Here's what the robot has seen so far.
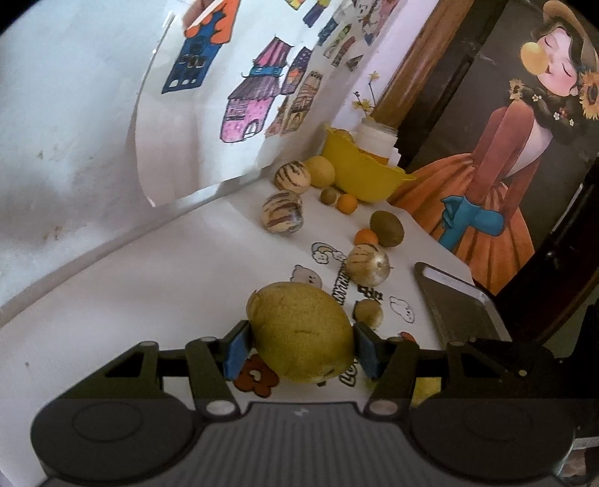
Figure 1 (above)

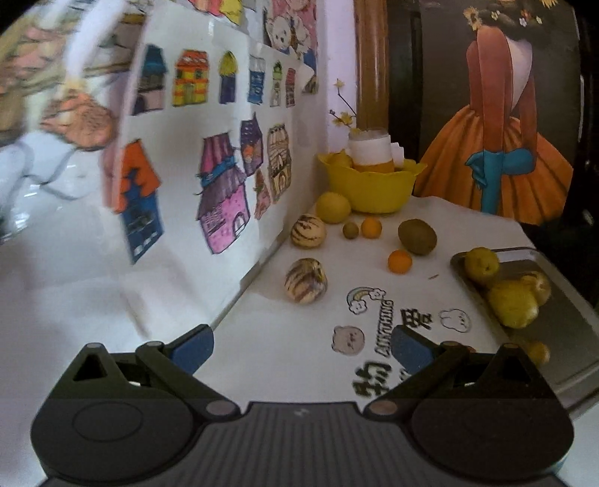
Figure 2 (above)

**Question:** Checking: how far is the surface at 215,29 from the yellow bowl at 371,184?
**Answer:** 35.6 centimetres

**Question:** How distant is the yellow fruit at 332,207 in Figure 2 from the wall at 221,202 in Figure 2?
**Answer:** 25.7 centimetres

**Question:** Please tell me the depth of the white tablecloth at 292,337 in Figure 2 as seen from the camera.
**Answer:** 26.9 centimetres

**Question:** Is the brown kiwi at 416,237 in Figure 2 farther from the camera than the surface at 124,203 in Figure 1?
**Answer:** yes

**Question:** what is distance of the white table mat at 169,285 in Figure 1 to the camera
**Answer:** 18.0 centimetres

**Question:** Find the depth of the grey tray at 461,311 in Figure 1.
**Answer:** 38.5 centimetres

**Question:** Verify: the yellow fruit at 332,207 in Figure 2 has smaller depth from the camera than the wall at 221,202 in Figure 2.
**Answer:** no

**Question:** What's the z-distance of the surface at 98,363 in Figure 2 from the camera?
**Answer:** 7.2 centimetres

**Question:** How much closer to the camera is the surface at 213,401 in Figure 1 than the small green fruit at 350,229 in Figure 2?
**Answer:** 37.7 centimetres

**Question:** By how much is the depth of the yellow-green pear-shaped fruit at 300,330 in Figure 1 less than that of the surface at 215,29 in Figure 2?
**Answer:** 4.2 centimetres

